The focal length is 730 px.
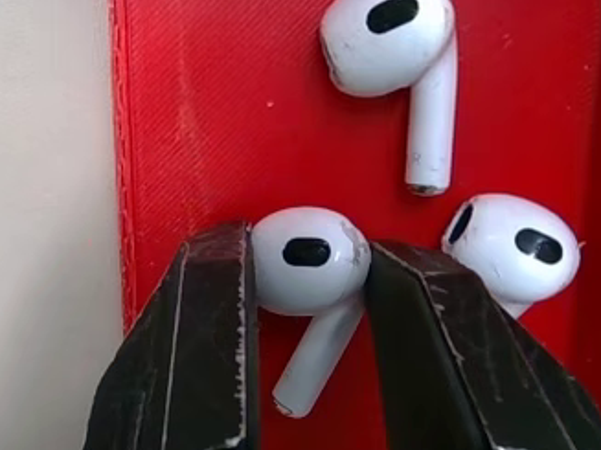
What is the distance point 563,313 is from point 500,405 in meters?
0.054

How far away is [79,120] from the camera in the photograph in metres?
0.101

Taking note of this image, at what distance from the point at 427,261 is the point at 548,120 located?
3.4 cm

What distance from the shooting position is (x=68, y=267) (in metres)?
0.105

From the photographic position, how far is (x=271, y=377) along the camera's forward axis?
0.366ft

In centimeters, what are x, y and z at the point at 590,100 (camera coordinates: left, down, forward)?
(-4.3, -1.8, 10.8)

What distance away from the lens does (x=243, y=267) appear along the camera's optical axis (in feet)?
0.268

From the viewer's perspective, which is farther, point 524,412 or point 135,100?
point 135,100

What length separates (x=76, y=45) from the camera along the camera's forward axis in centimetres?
9.9

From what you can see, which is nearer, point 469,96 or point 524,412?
point 524,412

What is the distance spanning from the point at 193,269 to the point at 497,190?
0.051 meters

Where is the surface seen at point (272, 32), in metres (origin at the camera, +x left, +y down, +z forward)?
(0.004, -0.027, 0.100)

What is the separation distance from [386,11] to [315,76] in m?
0.016

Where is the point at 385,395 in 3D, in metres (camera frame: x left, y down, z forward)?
(-0.010, 0.021, 0.090)

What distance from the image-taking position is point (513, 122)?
10.8 cm

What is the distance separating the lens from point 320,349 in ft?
0.347

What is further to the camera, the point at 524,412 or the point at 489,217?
the point at 489,217

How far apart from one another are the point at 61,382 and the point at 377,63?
0.216ft

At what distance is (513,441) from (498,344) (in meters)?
0.012

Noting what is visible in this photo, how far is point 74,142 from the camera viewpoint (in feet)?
0.332

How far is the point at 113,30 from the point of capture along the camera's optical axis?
9.8 cm
